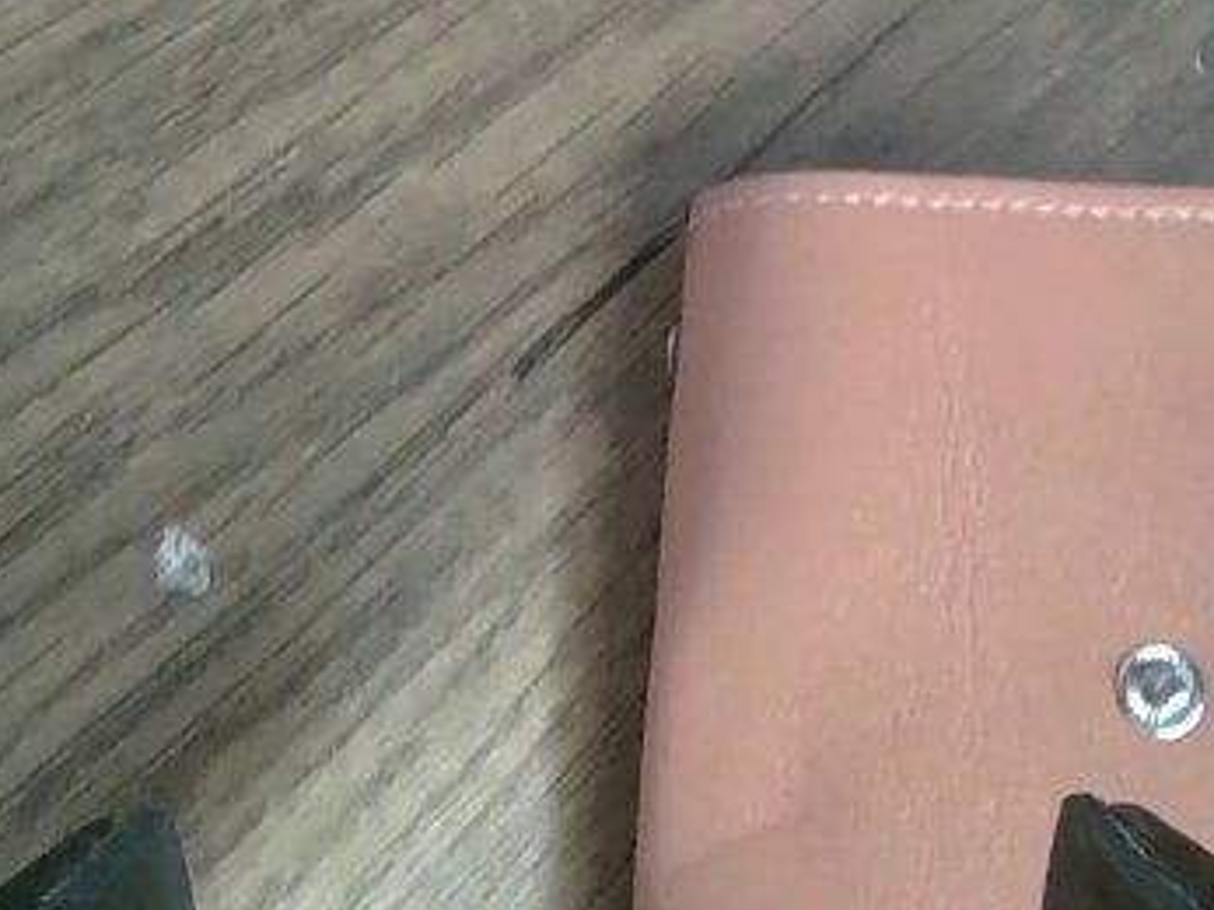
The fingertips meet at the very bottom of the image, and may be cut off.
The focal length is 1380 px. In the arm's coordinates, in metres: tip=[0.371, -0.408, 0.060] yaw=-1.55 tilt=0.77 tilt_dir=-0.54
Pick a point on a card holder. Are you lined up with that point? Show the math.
Card holder: pixel (1030, 530)
Where the gripper would land if lowered straight down: (413, 827)
Error right in the image: about 0.055 m
Error up in the image: about 0.029 m
Image right, in the arm's axes = (cos(yaw), sin(yaw)) = (cos(-1.55), sin(-1.55)) = (0.021, -1.000)
Image up, in the arm's axes = (-sin(yaw), cos(yaw)) = (1.000, 0.021)
Move = error right * image right + error up * image up = 0.055 * (0.021, -1.000) + 0.029 * (1.000, 0.021) = (0.030, -0.054) m
New position = tip + move = (0.371, -0.408) + (0.030, -0.054) = (0.401, -0.462) m
Distance to move = sqrt(0.030^2 + (-0.054)^2) = 0.062 m
Lined up (within 0.02 m)? 0.062 >= 0.02, so no
